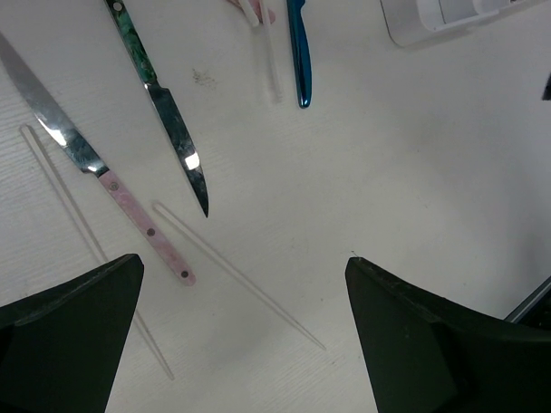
Sweeping the gripper from the image's right edge toward its left edge, which object does it meet first, the teal-handled knife at (161, 95) or the pink-handled knife at (50, 115)?
Answer: the teal-handled knife
When packing items in order from the camera's right side to its left side, would the gripper be packed before the pink-handled knife at (50, 115)?
Answer: yes
Sliding the teal-handled knife at (161, 95) straight sideways out of the frame, which way is the longer trip, left or right?
Answer: right
